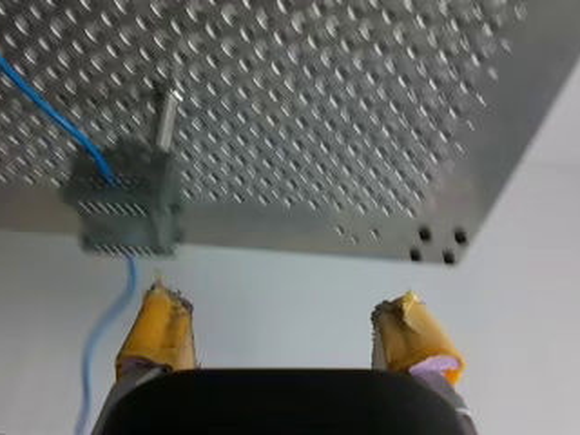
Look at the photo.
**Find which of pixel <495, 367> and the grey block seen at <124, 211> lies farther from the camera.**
pixel <495, 367>

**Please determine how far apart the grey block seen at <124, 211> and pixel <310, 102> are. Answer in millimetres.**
162

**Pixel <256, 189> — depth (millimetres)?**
432

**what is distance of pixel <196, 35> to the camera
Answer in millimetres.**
327

